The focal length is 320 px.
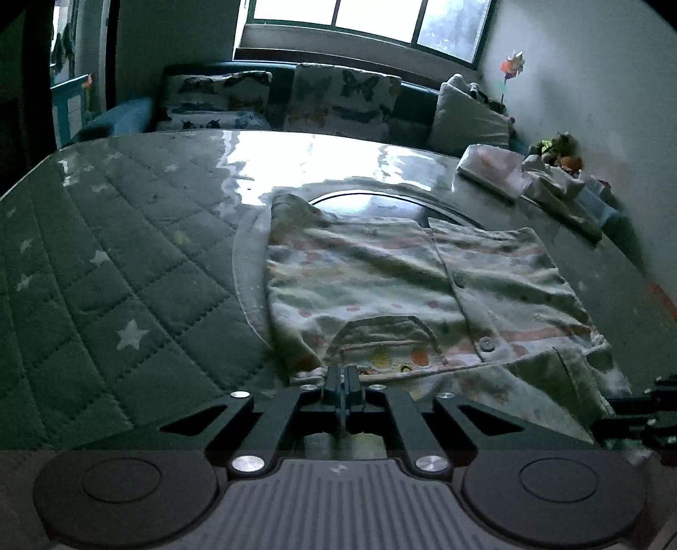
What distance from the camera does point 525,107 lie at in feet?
5.741

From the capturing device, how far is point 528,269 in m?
0.312

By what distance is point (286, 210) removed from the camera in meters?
0.266

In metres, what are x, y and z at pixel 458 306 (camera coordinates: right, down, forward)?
(0.096, 0.007, 0.242)

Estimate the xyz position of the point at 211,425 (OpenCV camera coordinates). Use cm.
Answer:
(-3.4, 3.3, 7.2)

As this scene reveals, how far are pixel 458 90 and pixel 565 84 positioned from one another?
827 millimetres

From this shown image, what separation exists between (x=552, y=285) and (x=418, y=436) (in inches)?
12.31

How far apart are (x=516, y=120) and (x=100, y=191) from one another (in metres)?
2.617

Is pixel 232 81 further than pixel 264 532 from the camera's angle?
Yes

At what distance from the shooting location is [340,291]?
0.761ft

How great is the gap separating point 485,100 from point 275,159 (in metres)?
2.084

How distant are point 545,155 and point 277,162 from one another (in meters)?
1.975

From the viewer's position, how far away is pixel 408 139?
1717mm

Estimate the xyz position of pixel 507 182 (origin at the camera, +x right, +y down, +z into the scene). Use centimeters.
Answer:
(28.3, -19.5, 45.3)

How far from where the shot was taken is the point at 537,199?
506 mm

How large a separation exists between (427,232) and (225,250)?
0.672 feet

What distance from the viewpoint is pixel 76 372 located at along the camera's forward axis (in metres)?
0.139

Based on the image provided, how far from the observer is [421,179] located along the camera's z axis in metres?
0.439

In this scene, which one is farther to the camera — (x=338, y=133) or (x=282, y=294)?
(x=338, y=133)

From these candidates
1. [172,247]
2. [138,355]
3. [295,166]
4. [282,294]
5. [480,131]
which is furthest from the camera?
[480,131]

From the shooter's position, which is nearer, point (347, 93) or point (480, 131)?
point (347, 93)

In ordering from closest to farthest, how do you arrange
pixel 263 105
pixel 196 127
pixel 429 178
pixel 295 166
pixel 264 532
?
1. pixel 264 532
2. pixel 295 166
3. pixel 429 178
4. pixel 196 127
5. pixel 263 105

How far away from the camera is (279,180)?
1.144 ft
